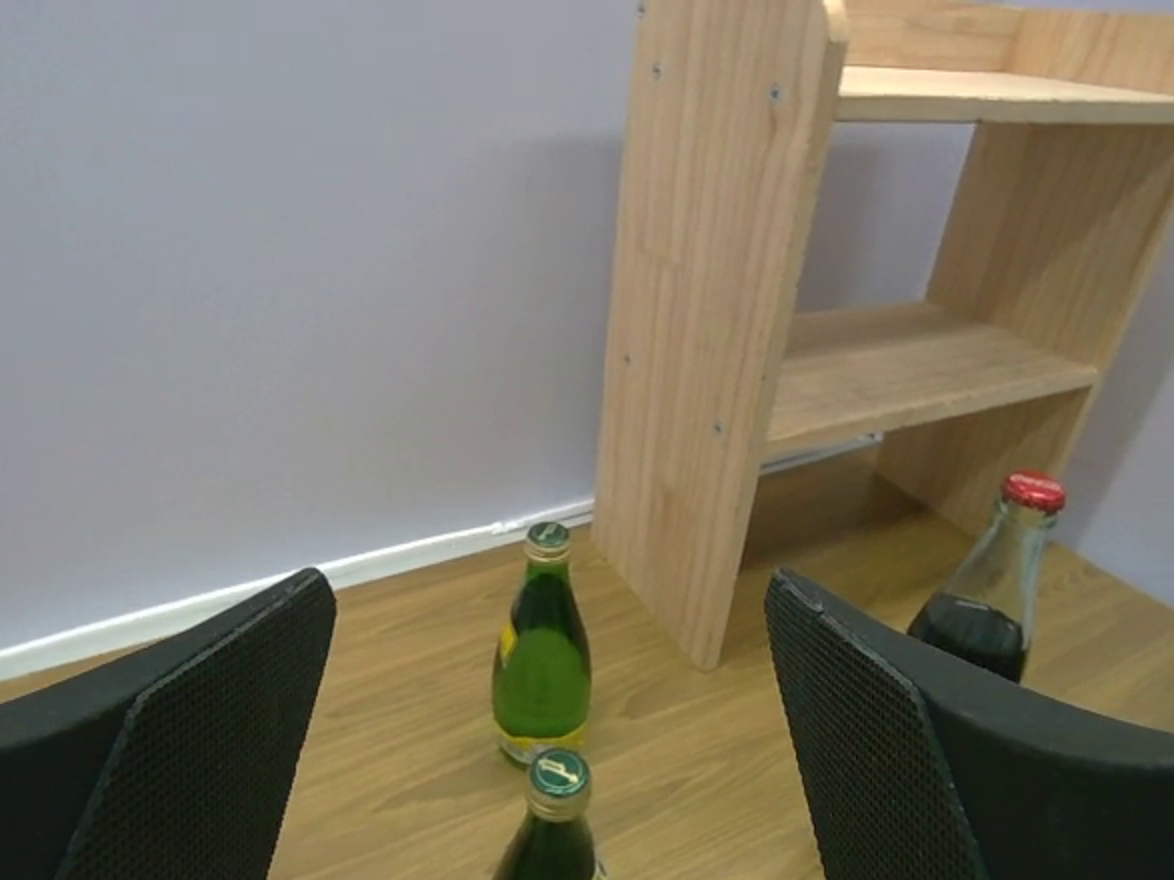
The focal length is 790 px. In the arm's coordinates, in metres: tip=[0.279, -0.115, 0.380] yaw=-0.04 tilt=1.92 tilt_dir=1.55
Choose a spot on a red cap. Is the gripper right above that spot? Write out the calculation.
Red cap: at (1027, 489)
Going straight down, the gripper lands: below the image
Offset right in the image ~ 0.219 m
Offset up in the image ~ 0.193 m
Image right, in the arm's axes = (cos(yaw), sin(yaw)) = (cos(-0.04), sin(-0.04)) = (0.999, -0.040)
Image up, in the arm's axes = (-sin(yaw), cos(yaw)) = (0.040, 0.999)
Move = offset right * image right + offset up * image up = 0.219 * (0.999, -0.040) + 0.193 * (0.040, 0.999) = (0.227, 0.184) m
Goal = tip + move = (0.279, -0.115) + (0.227, 0.184) = (0.506, 0.069) m
Length of the move = sqrt(0.227**2 + 0.184**2) = 0.292 m
Lined up (within 0.02 m)? 0.292 >= 0.02, so no
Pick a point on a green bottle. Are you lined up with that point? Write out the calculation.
Green bottle: at (543, 651)
Going straight down, the gripper lands: below the image
Offset right in the image ~ -0.002 m
Offset up in the image ~ 0.262 m
Image right, in the arm's axes = (cos(yaw), sin(yaw)) = (cos(-0.04), sin(-0.04)) = (0.999, -0.040)
Image up, in the arm's axes = (-sin(yaw), cos(yaw)) = (0.040, 0.999)
Move = offset right * image right + offset up * image up = -0.002 * (0.999, -0.040) + 0.262 * (0.040, 0.999) = (0.008, 0.262) m
Goal = tip + move = (0.279, -0.115) + (0.008, 0.262) = (0.287, 0.147) m
Length of the move = sqrt(0.008**2 + 0.262**2) = 0.262 m
Lined up (within 0.02 m)? 0.262 >= 0.02, so no
